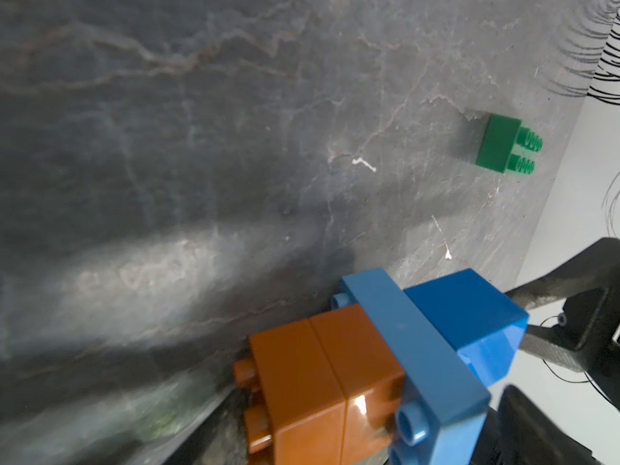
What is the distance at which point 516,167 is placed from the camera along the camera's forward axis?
0.19 metres

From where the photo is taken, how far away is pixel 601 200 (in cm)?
47.8

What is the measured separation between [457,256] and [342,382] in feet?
0.60

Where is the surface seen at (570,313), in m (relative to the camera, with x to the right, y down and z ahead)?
(0.132, 0.039, 0.150)

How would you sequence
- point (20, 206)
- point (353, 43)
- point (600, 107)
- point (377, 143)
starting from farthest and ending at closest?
point (600, 107)
point (377, 143)
point (353, 43)
point (20, 206)

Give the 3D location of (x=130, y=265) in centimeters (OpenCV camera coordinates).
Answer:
(-3.6, 0.6, 7.7)

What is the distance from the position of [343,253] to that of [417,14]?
0.09m

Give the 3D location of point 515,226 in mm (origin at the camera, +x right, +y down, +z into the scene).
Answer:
(253, -7, 371)

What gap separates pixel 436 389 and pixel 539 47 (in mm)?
244

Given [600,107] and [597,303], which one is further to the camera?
[600,107]

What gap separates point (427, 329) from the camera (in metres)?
0.11

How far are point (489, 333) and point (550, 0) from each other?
0.736 ft

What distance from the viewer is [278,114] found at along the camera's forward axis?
8.6cm

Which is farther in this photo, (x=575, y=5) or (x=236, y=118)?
(x=575, y=5)

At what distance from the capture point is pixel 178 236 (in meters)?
0.08

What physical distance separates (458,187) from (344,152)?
4.53 inches

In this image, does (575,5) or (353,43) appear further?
(575,5)

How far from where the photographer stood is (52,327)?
0.237ft

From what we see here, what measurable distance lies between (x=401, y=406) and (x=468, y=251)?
0.654 feet

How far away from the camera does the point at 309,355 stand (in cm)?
10.0

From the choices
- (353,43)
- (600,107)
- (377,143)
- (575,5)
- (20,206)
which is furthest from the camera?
(600,107)

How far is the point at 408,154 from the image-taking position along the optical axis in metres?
0.14

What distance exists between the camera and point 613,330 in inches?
5.61
